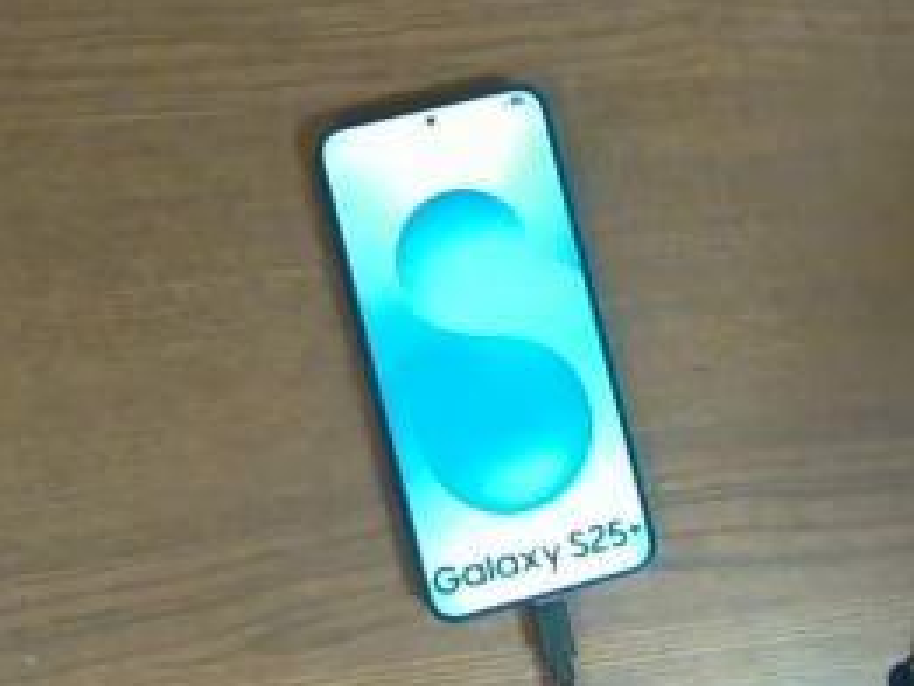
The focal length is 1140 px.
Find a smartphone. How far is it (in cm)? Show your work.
Location: (446, 190)
Edge pixels: (425, 109), (548, 598)
Apparent span = sqrt((548 - 425)^2 + (598 - 109)^2) = 504 px
Physical span ≈ 15.8 cm
Distance from the camera = focal length * physical span / apparent span = 1140 * 15.8 / 504 = 35.7 cm
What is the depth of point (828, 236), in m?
0.382
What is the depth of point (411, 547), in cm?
36.0
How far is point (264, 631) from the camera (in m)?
0.354
